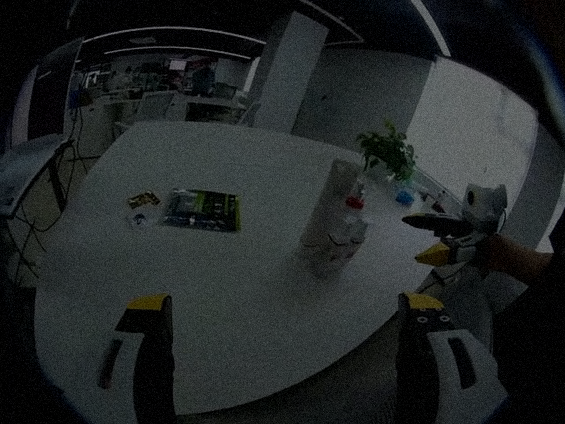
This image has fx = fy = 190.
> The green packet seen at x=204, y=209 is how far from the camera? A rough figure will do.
I'd estimate 35 centimetres.
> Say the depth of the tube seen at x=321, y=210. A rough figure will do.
Estimated at 28 centimetres.
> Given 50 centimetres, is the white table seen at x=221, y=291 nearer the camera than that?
yes
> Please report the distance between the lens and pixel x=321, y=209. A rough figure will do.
Approximately 28 centimetres.
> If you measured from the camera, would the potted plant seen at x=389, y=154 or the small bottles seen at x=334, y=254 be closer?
The small bottles is closer.
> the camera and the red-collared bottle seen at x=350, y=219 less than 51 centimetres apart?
yes
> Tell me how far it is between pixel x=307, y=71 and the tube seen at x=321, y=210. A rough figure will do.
About 327 centimetres, straight-line.
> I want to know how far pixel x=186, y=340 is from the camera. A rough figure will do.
About 16 centimetres from the camera.
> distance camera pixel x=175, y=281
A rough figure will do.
The camera is 22 centimetres from pixel x=175, y=281.
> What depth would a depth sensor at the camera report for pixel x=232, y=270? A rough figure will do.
Pixel x=232, y=270 sits about 27 centimetres away.
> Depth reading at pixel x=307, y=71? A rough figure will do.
Depth: 250 centimetres.
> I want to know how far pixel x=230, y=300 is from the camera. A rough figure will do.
Depth: 23 centimetres.
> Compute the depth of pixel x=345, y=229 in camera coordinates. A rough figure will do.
I'd estimate 26 centimetres.
